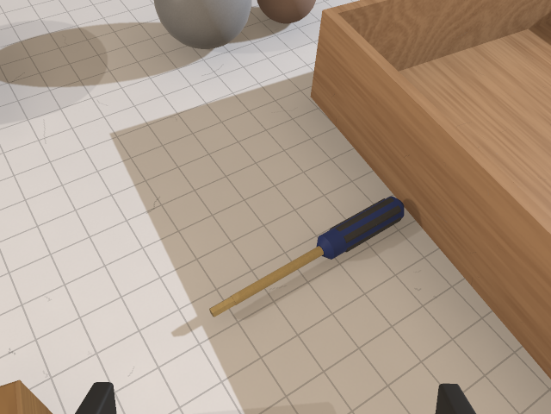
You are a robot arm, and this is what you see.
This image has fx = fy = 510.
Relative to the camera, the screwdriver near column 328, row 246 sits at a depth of 21.9 cm.
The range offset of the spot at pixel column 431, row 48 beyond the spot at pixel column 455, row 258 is 8.1 cm.
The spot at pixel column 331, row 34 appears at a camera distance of 25.2 cm.
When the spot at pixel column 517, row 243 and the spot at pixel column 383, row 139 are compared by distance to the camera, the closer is the spot at pixel column 517, row 243.
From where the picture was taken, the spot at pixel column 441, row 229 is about 22.9 cm away.
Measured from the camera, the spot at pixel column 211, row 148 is 26.6 cm away.
